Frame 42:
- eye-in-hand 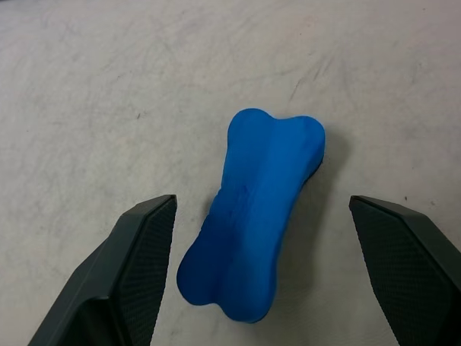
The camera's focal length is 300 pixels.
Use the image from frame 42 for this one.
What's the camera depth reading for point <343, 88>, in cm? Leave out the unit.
13.1
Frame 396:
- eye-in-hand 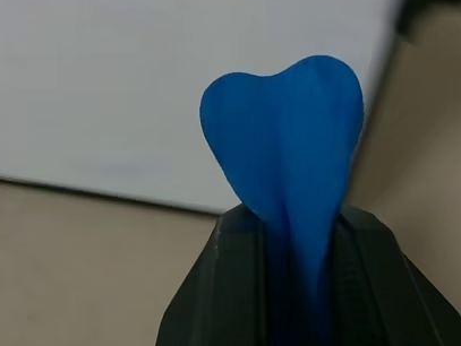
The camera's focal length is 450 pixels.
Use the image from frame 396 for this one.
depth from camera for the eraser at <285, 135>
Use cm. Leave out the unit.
8.6
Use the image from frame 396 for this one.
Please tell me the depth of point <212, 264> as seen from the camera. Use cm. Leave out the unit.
6.8
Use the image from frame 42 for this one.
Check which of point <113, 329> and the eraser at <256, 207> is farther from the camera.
eraser at <256, 207>
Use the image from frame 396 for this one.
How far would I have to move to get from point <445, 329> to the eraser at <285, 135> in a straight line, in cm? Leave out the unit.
4.3
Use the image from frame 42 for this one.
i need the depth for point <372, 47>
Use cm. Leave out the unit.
13.5
